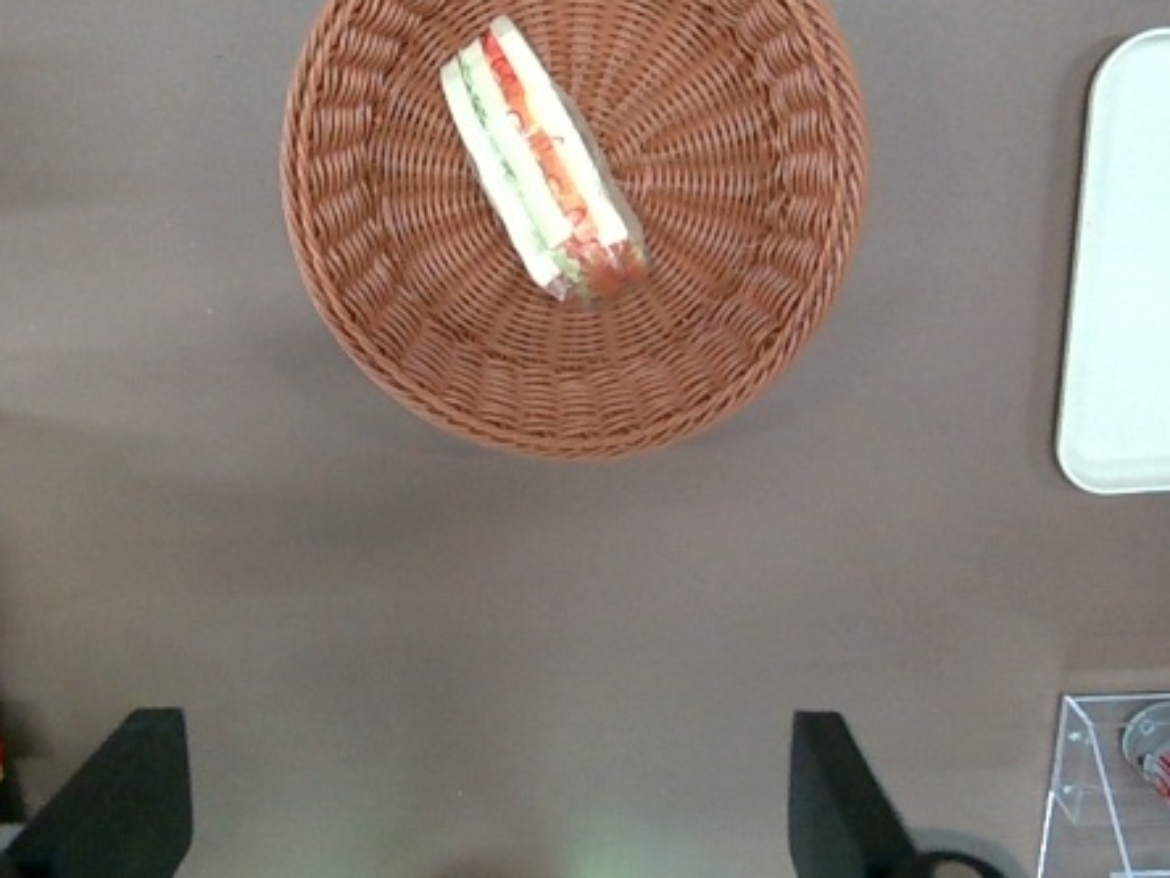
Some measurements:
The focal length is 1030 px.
Give three numbers, x, y, z, in cm: the position of the sandwich relative to the camera, with axes x right, y down, z forward.
Answer:
(-1.6, -10.8, 46.7)
